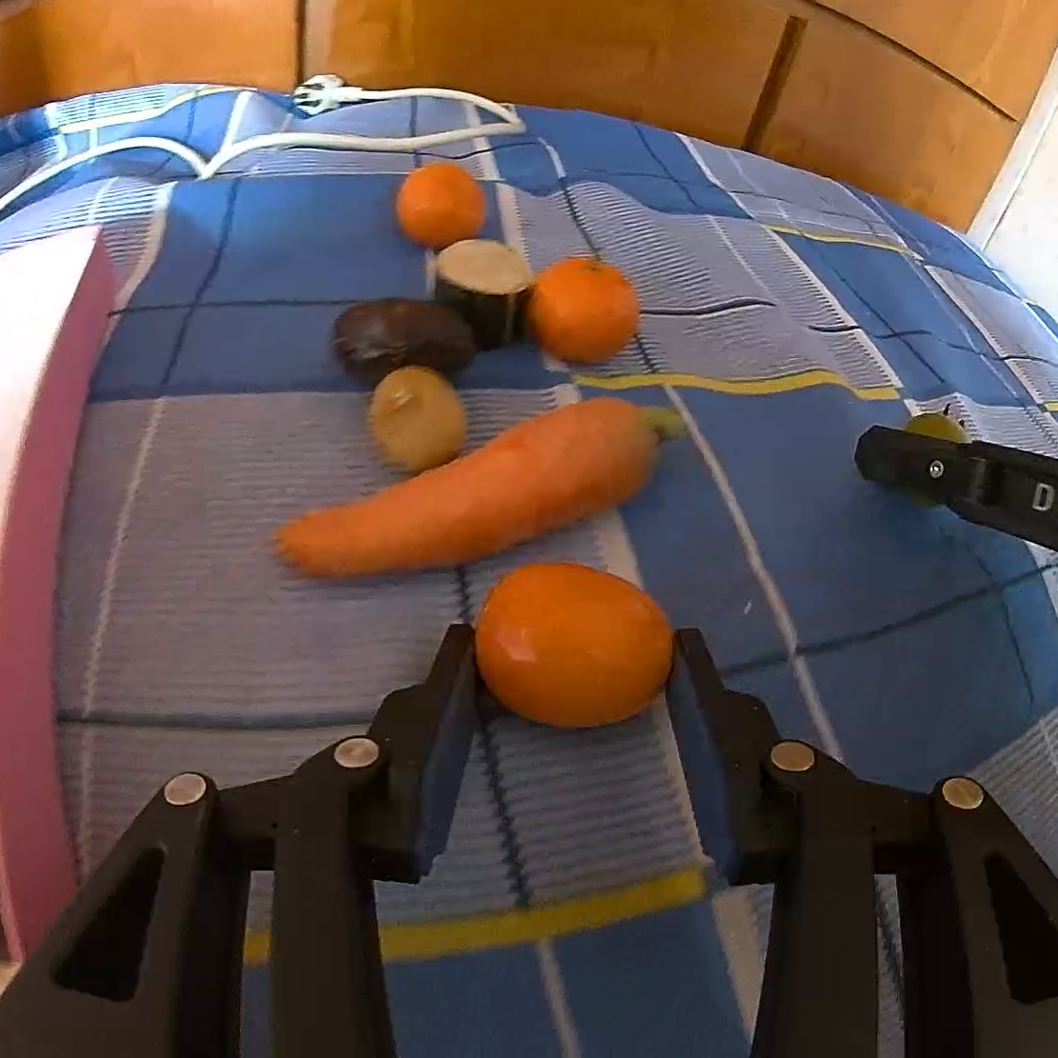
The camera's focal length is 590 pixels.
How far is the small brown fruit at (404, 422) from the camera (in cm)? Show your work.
Physical size: about 2.5 cm
Edges: (371, 436), (461, 400)
Size in pixels = sqrt((461 - 371)^2 + (436 - 400)^2) = 97 px
Distance = focal length * physical size / size in pixels = 590 * 2.5 / 97 = 15.2 cm
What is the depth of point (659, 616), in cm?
11.2
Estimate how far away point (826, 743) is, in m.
0.12
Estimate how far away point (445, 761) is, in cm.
8.3
